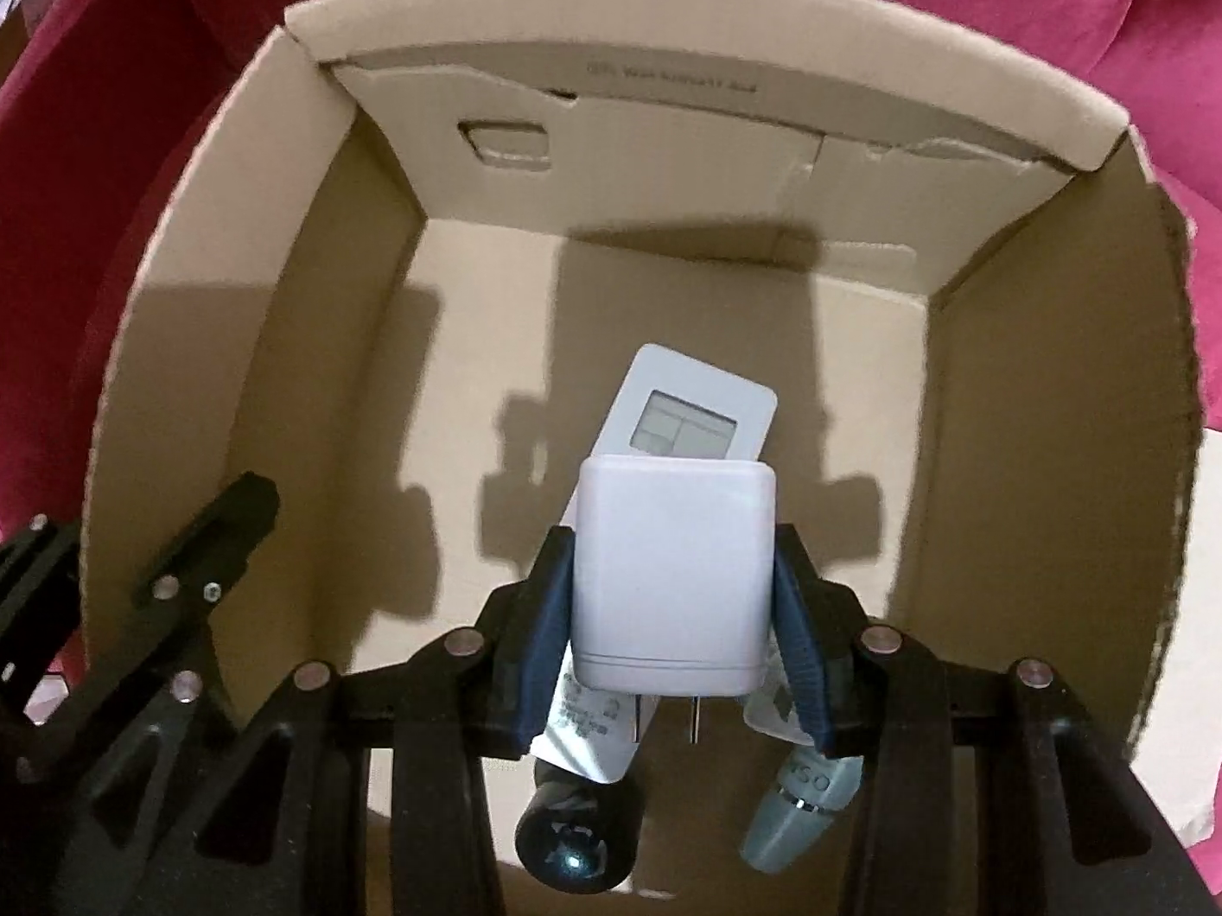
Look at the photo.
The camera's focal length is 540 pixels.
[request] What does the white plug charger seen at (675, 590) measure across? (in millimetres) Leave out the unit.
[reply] 40
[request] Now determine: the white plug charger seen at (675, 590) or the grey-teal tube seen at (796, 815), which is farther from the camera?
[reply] grey-teal tube
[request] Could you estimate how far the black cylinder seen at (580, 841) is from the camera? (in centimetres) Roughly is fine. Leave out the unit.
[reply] 11
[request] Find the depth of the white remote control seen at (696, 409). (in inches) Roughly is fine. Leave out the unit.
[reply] 6
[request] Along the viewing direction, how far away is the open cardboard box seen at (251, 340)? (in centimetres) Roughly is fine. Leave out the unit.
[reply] 11
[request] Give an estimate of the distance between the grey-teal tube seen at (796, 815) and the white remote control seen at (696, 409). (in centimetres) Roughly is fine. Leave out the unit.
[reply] 13
